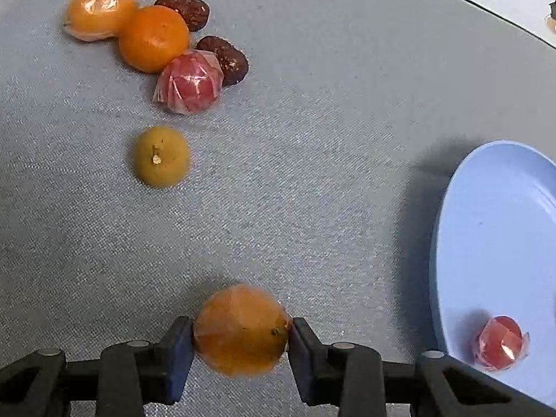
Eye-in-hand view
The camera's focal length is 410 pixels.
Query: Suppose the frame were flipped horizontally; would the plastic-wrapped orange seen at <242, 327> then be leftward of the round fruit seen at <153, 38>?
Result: yes
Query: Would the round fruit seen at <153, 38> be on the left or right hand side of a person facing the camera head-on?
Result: right
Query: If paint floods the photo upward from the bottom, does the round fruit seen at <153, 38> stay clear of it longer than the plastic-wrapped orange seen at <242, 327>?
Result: yes
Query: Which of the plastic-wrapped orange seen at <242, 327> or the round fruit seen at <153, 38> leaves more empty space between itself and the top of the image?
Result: the plastic-wrapped orange
